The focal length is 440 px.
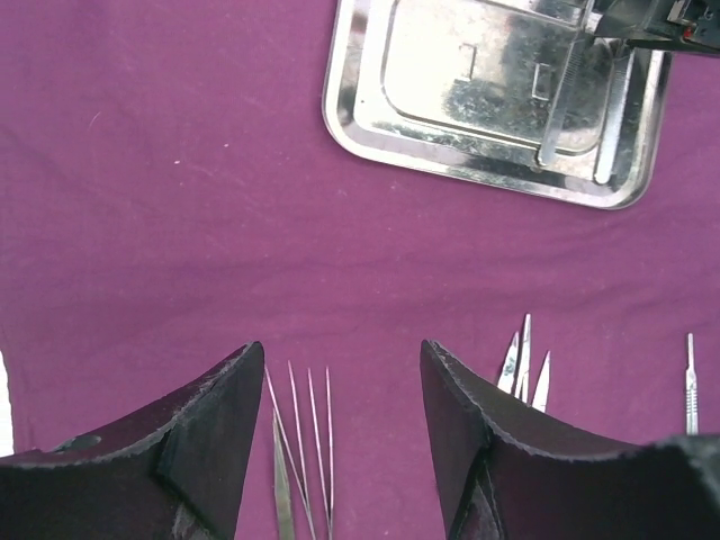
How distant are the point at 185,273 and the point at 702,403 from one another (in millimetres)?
412

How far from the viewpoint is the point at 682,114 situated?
33.4 cm

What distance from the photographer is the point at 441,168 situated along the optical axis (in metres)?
0.306

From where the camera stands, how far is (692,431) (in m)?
0.354

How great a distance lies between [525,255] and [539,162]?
68mm

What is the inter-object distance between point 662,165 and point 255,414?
35.2 centimetres

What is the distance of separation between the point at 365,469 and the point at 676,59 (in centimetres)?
38.6

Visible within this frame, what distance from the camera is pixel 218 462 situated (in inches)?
3.86

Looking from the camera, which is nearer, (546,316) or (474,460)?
(474,460)

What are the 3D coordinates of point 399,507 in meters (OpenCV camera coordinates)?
(0.024, 0.172, 0.320)

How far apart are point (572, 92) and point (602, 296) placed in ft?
0.504

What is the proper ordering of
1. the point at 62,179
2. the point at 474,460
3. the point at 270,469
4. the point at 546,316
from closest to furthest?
the point at 474,460, the point at 62,179, the point at 270,469, the point at 546,316

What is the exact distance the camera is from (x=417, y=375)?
0.315 metres

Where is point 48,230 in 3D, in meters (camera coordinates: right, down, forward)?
(-0.199, -0.027, 0.271)

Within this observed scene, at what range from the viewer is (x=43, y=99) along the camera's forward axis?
266 millimetres

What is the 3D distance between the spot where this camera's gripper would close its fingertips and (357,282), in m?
0.157

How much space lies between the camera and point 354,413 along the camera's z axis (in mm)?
310

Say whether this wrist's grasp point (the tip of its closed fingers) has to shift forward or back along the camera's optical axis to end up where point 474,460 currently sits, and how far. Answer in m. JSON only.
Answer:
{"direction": "back", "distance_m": 0.067}

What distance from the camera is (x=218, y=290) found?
28.9cm

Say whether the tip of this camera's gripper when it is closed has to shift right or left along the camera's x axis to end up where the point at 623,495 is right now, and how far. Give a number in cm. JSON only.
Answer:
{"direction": "right", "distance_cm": 3.3}

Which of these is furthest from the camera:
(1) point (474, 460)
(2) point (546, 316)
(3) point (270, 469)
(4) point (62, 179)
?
(2) point (546, 316)

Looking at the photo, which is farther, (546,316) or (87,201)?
(546,316)

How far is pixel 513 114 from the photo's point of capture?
31.2 cm

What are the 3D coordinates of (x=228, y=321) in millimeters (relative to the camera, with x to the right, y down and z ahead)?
(-92, 32, 292)

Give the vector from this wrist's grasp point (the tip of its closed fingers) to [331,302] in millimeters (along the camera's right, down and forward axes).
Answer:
(-17, -5, 154)

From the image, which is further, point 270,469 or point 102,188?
point 270,469

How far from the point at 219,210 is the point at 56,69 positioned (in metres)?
0.128
